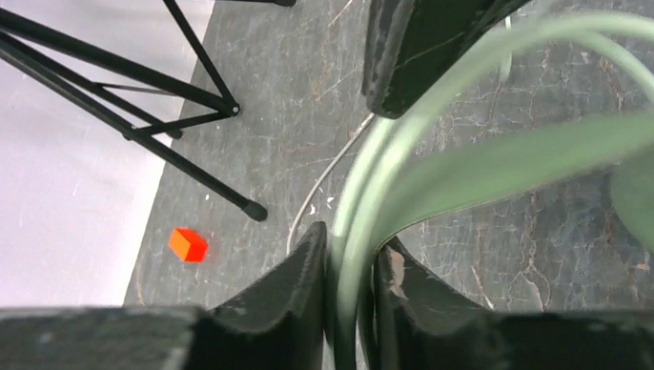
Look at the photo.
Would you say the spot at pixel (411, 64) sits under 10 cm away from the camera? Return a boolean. True
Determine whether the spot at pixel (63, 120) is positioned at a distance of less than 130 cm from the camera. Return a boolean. True
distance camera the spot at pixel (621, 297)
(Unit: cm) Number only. 23.5
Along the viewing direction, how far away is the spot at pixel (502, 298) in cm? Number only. 28.2
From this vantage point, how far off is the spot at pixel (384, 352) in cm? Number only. 9.3
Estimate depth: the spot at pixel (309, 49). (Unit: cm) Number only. 48.1
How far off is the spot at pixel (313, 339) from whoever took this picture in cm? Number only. 9.7
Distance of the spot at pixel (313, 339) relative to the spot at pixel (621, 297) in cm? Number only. 22.9
